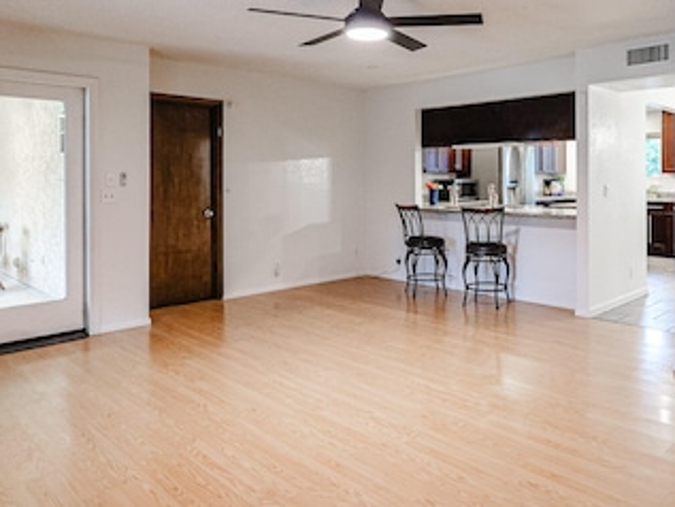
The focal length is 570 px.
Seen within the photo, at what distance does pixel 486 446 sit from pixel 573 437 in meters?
0.45

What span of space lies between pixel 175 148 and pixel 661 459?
5122mm

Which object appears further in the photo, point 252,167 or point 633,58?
point 252,167

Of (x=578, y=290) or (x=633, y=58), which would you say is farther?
(x=578, y=290)

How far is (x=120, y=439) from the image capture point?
3.17m

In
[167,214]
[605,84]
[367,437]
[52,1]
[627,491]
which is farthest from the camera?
[167,214]

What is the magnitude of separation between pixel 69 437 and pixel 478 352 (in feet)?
8.47

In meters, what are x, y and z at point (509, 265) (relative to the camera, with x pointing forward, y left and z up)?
(5.92, -1.86, -0.12)

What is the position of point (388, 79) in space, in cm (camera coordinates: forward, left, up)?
(661, -64, 209)

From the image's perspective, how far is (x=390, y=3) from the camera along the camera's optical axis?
361 centimetres

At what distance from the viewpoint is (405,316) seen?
5428mm

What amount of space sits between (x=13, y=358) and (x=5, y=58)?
2.21m

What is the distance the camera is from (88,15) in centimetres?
421

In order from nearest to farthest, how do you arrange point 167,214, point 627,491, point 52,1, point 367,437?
point 627,491 → point 367,437 → point 52,1 → point 167,214

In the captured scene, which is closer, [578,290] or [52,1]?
[52,1]

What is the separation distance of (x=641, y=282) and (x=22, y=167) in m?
5.89

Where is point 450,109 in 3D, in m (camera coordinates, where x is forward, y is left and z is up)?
(6.35, -1.33, 1.68)

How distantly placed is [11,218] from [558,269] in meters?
4.79

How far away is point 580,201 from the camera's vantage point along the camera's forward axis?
4.96 meters

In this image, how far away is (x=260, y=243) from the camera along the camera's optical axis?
667cm

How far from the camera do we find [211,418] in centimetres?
337

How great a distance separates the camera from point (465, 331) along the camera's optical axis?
15.9 ft

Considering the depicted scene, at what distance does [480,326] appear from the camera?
16.2 feet
